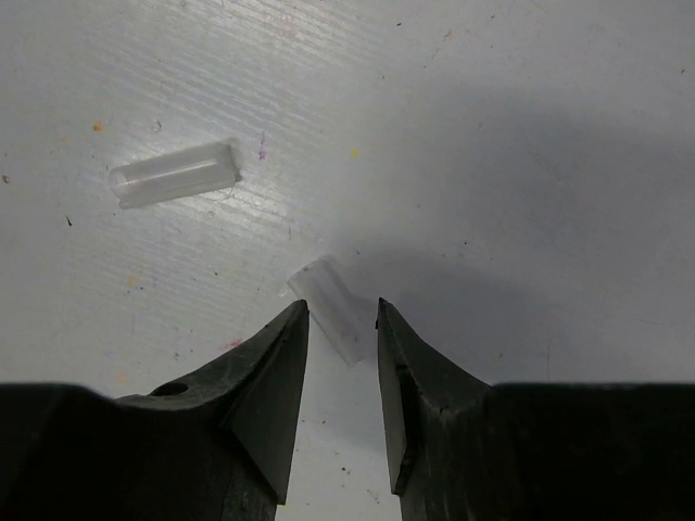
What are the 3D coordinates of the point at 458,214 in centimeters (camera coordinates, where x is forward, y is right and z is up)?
(14.6, 3.5, 1.5)

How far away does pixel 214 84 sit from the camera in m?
0.14

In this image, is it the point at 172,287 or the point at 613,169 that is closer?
the point at 613,169

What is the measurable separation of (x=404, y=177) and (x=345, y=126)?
0.084 feet

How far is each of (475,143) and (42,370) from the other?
20.2 centimetres

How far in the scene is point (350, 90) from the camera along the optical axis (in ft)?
0.45

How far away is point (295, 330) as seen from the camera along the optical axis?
0.13 m

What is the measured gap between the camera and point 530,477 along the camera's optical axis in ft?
0.10

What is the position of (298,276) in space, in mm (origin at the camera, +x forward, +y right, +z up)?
(159, -22, -7)

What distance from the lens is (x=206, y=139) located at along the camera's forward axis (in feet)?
0.47

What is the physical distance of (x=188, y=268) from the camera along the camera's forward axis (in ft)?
0.53

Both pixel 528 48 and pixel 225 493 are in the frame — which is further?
pixel 528 48

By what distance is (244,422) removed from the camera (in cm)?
7.4

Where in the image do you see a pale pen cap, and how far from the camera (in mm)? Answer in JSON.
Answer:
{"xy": [326, 290], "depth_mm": 160}

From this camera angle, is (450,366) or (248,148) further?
(248,148)

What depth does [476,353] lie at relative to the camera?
165mm

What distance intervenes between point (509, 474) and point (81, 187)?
0.17 m

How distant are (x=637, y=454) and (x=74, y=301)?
195mm
